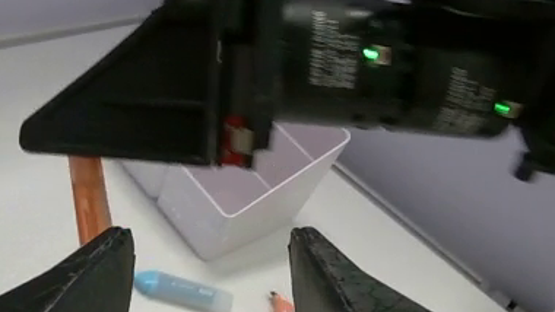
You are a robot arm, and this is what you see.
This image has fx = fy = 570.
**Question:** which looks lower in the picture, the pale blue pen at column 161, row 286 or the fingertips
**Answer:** the pale blue pen at column 161, row 286

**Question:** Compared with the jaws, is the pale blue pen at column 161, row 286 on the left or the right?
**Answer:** left

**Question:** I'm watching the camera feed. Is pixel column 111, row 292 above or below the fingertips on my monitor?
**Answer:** below

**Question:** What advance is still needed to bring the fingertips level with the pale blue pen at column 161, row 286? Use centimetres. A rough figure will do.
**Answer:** 17 centimetres

